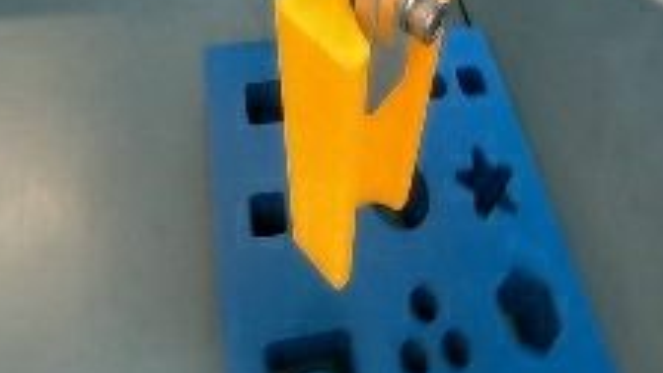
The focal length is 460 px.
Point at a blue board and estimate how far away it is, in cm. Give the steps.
Position in the image: (463, 318)
Endpoints: (217, 279), (565, 254)
Size in the image = sqrt((565 - 217)**2 + (279 - 254)**2) = 349 px
True size ~ 22.6 cm
Depth = focal length * true size / size in the image = 460 * 22.6 / 349 = 29.8 cm
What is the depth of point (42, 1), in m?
0.40
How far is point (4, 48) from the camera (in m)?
0.38
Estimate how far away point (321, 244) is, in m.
0.18
